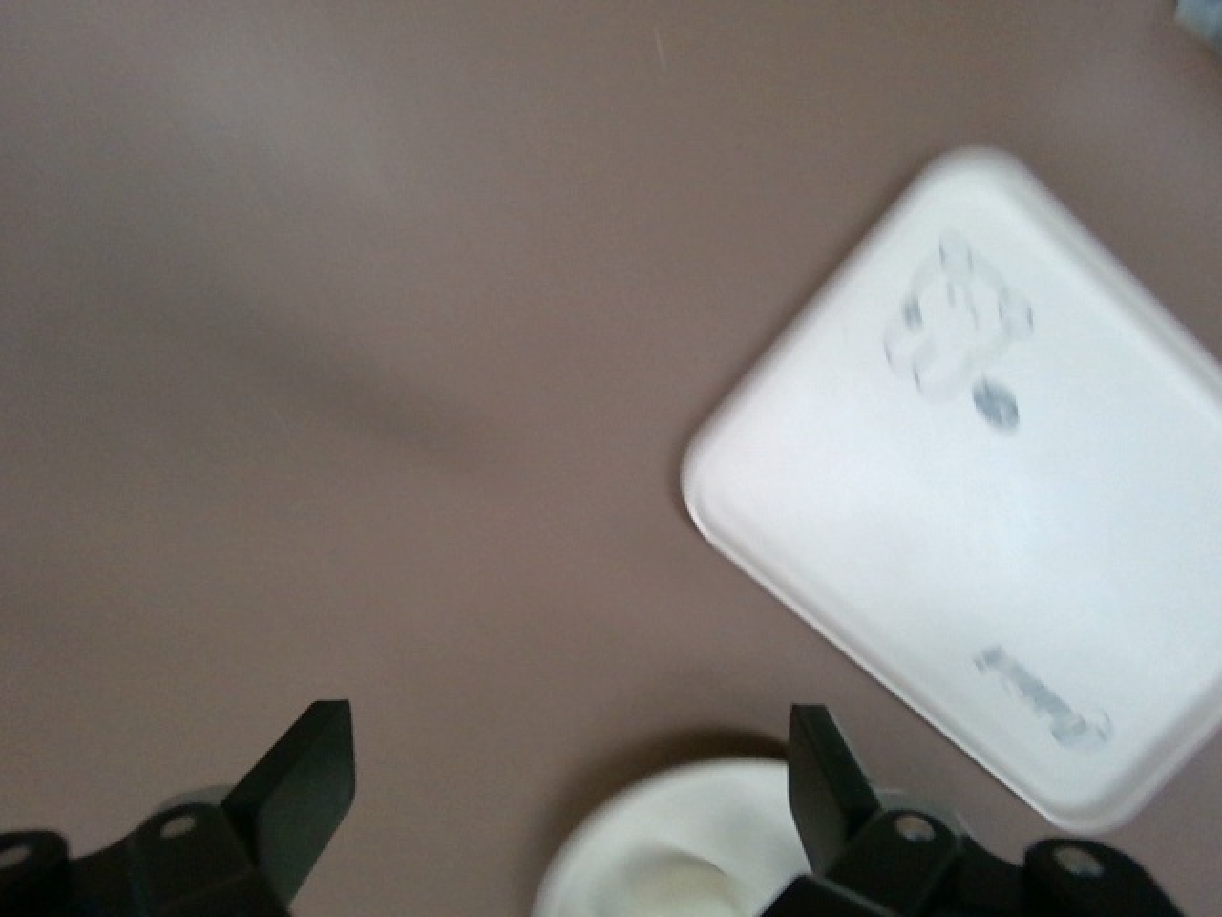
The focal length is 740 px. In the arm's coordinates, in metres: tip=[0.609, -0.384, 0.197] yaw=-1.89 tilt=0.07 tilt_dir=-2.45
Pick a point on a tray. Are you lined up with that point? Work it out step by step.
Tray: at (898, 516)
Where the gripper would land: (572, 544)
Offset right in the picture ≈ 0.160 m
Offset up in the picture ≈ 0.010 m
Picture right, in the arm's axes = (cos(yaw), sin(yaw)) = (cos(-1.89), sin(-1.89)) = (-0.314, -0.949)
Picture up, in the arm's axes = (-sin(yaw), cos(yaw)) = (0.949, -0.314)
Move = offset right × picture right + offset up × picture up = 0.160 × (-0.314, -0.949) + 0.010 × (0.949, -0.314) = (-0.041, -0.155) m
Goal = tip + move = (0.609, -0.384) + (-0.041, -0.155) = (0.568, -0.539) m
Distance to move = √((-0.041)² + (-0.155)²) = 0.160 m
Lined up (within 0.02 m)? 0.160 ≥ 0.02, so no
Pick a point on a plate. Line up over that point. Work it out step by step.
Plate: at (669, 853)
Where the gripper would land: (572, 544)
Offset right in the picture ≈ 0.046 m
Offset up in the picture ≈ -0.167 m
Picture right, in the arm's axes = (cos(yaw), sin(yaw)) = (cos(-1.89), sin(-1.89)) = (-0.314, -0.949)
Picture up, in the arm's axes = (-sin(yaw), cos(yaw)) = (0.949, -0.314)
Move = offset right × picture right + offset up × picture up = 0.046 × (-0.314, -0.949) + (-0.167) × (0.949, -0.314) = (-0.173, 0.009) m
Goal = tip + move = (0.609, -0.384) + (-0.173, 0.009) = (0.436, -0.375) m
Distance to move = √((-0.173)² + 0.009²) = 0.173 m
Lined up already (within 0.02 m)? 0.173 ≥ 0.02, so no
